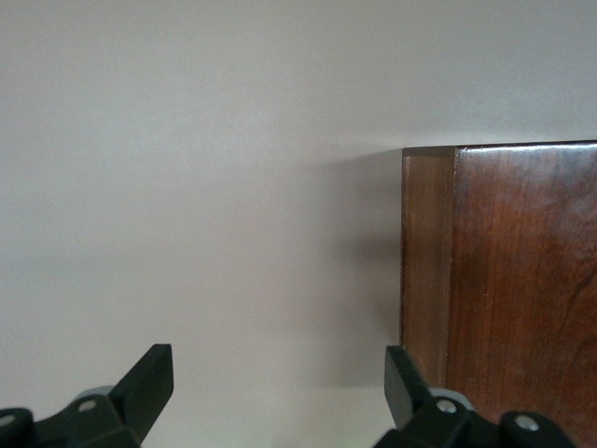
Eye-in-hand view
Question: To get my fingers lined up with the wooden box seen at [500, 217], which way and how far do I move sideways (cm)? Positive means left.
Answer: -20.7

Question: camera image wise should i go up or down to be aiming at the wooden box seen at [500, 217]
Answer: up

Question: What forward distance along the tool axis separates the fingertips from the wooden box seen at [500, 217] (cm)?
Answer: 19.8

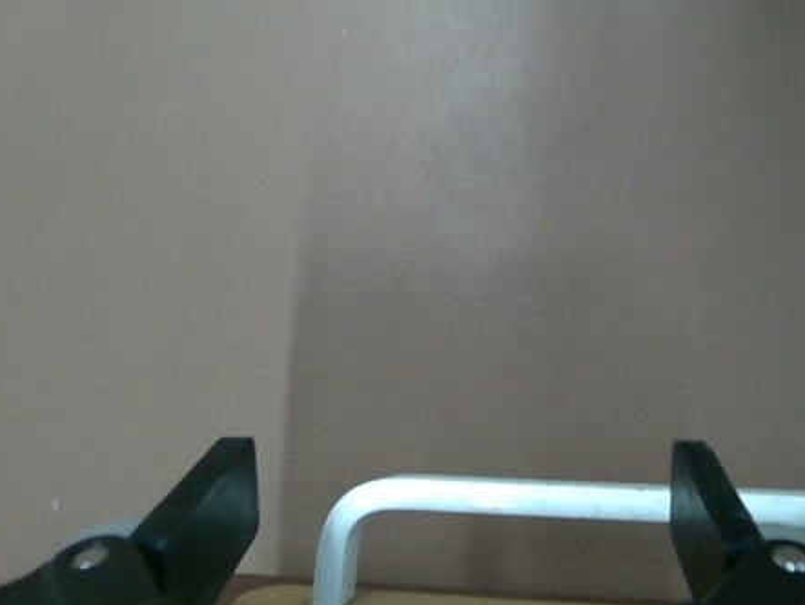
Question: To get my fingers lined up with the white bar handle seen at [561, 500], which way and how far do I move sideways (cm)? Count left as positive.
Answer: -2.4

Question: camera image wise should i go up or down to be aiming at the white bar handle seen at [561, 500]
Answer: down

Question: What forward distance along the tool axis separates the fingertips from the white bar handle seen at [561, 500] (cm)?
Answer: 1.6

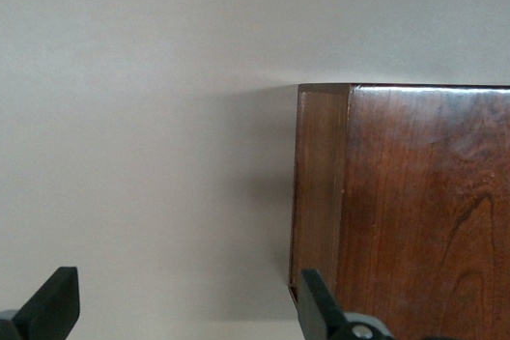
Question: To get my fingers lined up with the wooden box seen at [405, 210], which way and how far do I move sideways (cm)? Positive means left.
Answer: -21.9

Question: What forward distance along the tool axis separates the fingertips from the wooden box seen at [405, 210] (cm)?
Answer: 23.8

